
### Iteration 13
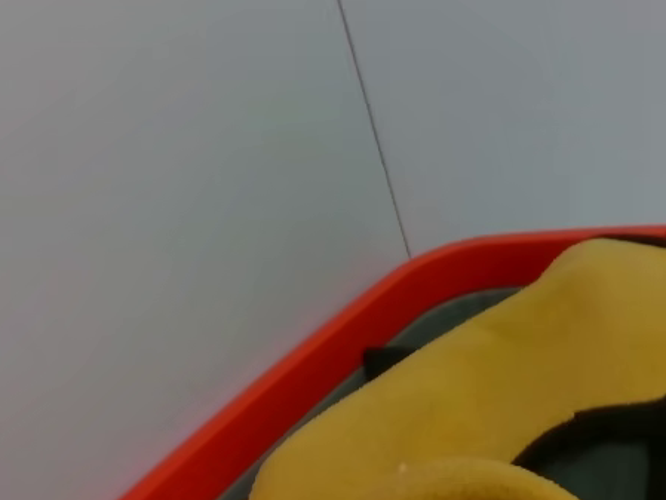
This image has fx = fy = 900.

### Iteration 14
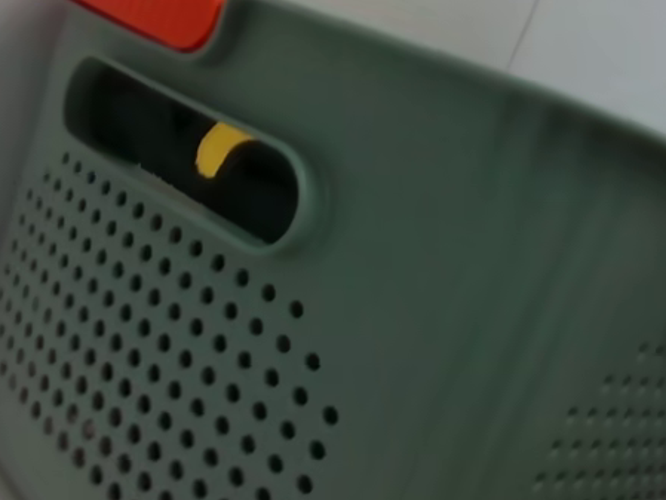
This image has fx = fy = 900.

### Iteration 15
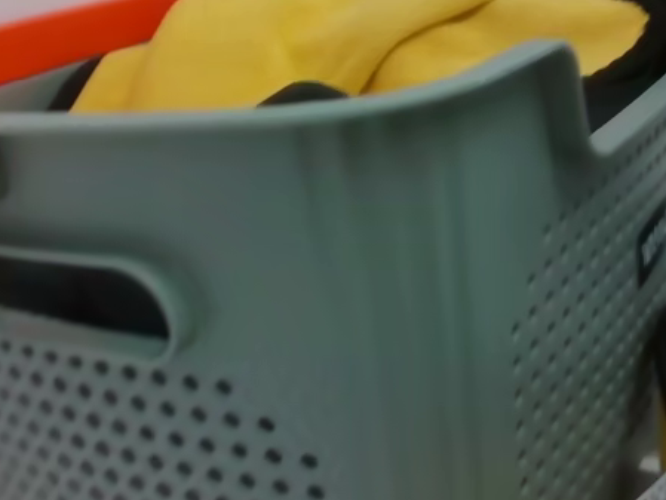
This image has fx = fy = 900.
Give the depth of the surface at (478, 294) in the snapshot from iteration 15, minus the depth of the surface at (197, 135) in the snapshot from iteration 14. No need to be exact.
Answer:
-0.05 meters
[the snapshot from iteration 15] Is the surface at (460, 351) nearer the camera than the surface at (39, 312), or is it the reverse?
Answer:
the surface at (460, 351)
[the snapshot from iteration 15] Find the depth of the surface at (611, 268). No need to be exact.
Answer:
~0.31 meters
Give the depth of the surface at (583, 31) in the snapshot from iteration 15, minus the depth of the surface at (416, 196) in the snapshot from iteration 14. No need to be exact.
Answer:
0.14 meters
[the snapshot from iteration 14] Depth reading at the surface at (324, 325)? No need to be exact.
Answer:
~0.25 meters
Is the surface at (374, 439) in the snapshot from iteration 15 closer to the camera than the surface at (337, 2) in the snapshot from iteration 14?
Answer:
yes
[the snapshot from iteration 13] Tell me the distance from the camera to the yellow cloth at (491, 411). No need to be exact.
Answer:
~0.31 meters
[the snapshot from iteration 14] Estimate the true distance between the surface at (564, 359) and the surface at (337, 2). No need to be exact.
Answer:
~0.30 meters
